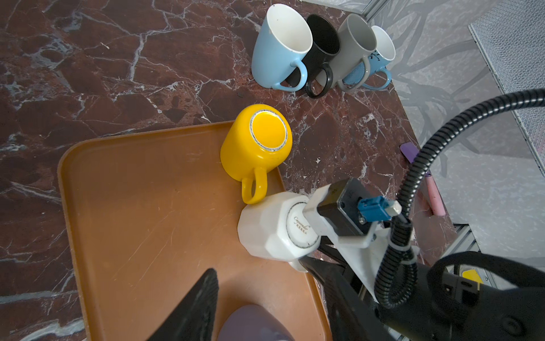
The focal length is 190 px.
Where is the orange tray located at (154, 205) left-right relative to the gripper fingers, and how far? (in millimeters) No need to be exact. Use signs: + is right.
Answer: -150
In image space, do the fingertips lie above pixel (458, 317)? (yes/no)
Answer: yes
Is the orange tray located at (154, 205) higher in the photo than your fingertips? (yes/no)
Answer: yes
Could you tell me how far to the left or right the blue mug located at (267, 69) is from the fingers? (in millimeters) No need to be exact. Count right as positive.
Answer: -2
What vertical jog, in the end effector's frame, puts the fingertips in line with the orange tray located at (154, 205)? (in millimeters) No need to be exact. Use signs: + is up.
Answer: -63
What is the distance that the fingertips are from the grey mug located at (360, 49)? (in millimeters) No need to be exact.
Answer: 408
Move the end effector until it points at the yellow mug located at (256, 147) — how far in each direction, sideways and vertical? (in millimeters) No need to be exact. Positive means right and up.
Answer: -15, 9
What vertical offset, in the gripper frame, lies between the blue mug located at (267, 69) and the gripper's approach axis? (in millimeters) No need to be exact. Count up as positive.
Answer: 85
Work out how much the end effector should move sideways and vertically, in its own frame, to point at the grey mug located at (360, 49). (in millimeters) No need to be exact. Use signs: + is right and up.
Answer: 172, 117
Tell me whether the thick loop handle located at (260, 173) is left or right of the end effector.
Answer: left
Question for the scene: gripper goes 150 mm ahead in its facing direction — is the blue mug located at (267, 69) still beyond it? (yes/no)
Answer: yes
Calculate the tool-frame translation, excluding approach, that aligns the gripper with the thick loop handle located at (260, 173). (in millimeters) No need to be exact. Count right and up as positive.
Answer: -12, -23
